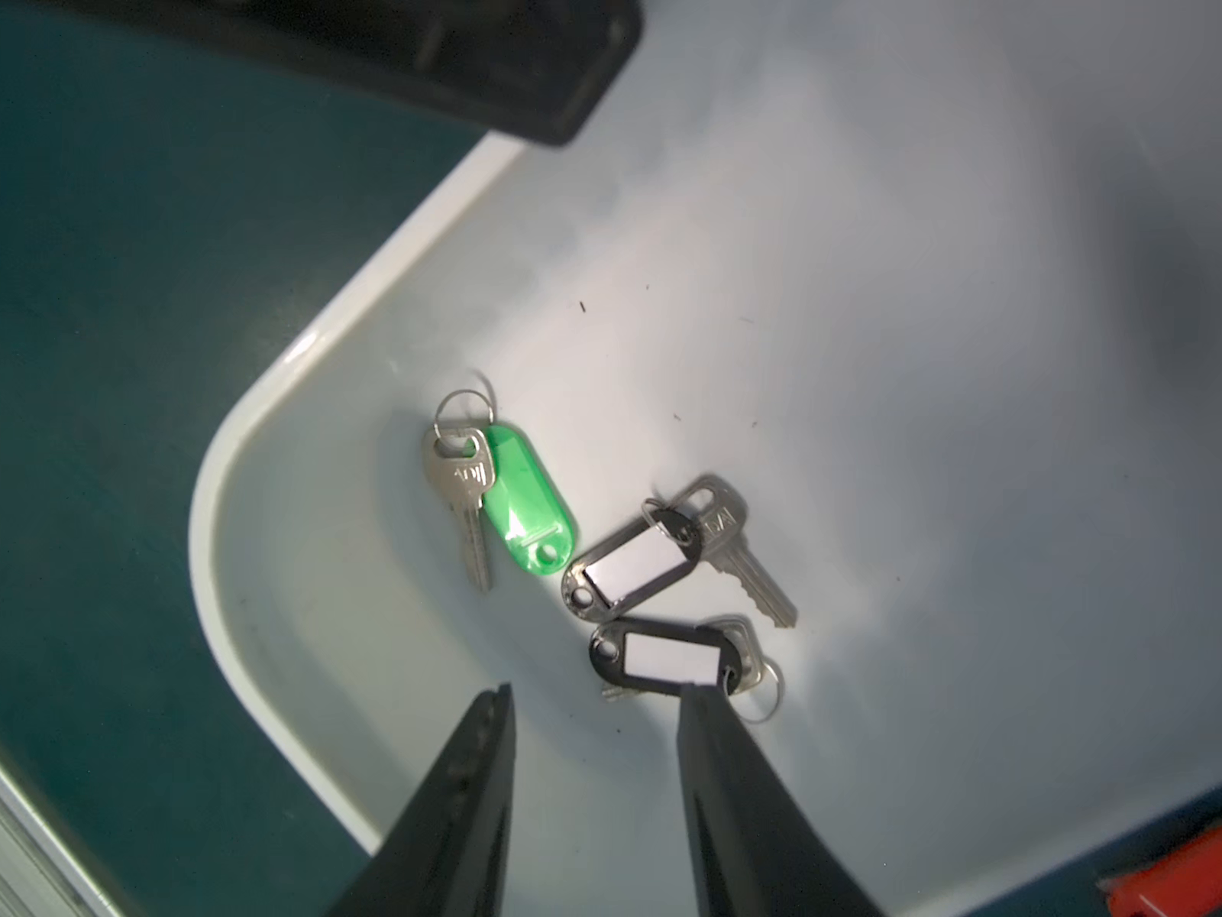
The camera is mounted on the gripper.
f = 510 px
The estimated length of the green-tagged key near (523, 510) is 1.6 in.
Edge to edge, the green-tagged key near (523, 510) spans 0.9 in.
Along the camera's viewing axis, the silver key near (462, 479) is 6.3 in out.
